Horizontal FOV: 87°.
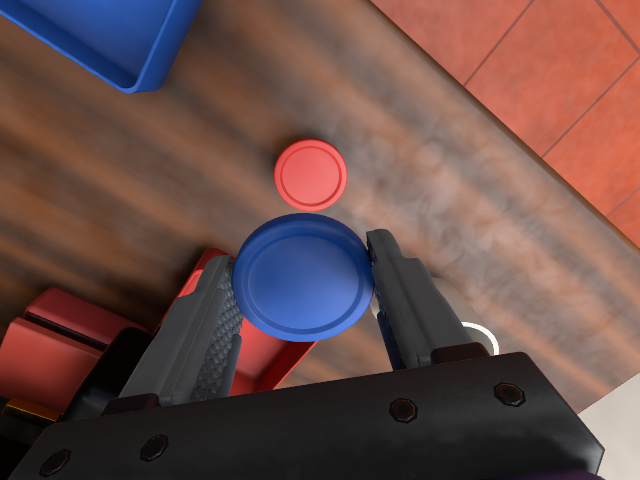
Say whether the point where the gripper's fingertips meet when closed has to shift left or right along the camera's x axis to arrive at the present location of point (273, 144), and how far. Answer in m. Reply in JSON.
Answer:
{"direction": "left", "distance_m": 0.031}

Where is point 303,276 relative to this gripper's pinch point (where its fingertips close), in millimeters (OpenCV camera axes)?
(1, 2, -13)

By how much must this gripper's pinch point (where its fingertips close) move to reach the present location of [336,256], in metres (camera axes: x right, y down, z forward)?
(0.014, -0.007, -0.017)

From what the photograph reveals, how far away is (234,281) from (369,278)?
2.19 inches

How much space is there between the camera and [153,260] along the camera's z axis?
0.321 meters

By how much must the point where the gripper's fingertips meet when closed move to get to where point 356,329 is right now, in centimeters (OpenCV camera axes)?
(4.8, 8.5, 21.5)

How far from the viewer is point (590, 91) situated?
115.2 cm

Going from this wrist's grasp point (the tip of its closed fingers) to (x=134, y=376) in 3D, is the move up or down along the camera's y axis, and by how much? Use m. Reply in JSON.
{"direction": "down", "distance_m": 0.022}

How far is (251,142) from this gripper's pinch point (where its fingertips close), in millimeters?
163

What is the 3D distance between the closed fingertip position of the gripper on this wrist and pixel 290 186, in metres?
0.138

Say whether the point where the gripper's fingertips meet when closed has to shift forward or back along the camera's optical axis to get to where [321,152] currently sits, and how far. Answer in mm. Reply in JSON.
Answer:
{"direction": "forward", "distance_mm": 113}

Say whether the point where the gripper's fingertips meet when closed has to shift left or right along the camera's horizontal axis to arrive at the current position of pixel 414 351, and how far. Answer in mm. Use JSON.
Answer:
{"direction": "right", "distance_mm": 30}

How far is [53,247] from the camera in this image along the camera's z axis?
0.310m

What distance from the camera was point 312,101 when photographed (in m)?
0.264

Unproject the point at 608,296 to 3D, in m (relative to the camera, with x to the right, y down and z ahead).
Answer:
(0.312, 0.061, 0.362)

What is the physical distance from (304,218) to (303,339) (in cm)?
5.8

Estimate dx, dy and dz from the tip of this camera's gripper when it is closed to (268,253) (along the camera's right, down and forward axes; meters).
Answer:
(-0.013, -0.008, -0.019)

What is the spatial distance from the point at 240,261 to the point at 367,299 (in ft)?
0.183

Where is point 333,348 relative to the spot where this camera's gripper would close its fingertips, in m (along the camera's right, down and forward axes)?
(0.023, 0.109, 0.226)

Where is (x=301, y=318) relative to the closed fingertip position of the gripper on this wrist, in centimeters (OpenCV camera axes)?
(-0.1, 2.2, -0.4)
